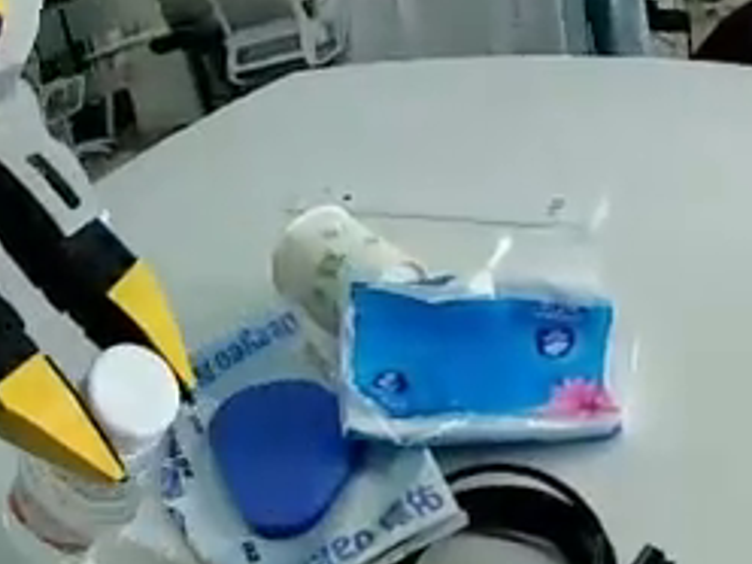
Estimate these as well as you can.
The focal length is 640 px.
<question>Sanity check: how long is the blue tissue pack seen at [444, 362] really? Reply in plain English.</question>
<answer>Maybe 14 cm.</answer>
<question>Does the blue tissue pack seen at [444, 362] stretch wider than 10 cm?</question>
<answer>no</answer>
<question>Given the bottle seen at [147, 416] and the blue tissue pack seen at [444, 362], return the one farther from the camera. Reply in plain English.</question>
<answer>That's the blue tissue pack.</answer>
